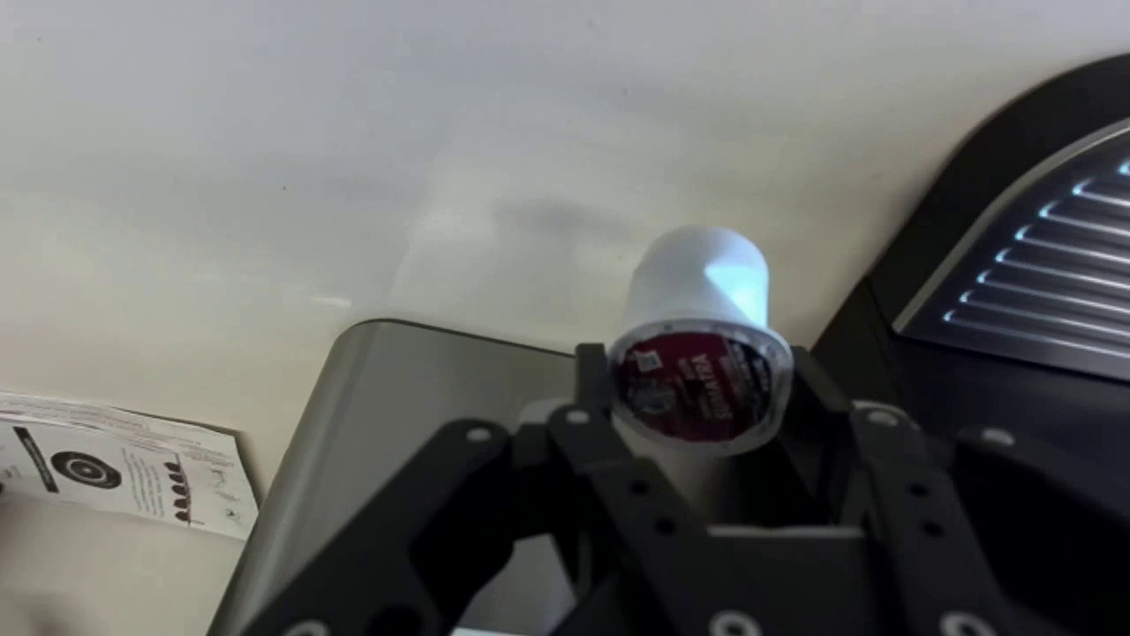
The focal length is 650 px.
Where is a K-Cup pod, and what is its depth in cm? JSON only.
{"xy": [700, 359], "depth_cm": 15.6}
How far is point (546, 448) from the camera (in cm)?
12.3
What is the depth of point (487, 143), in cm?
26.2
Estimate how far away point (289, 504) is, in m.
0.263
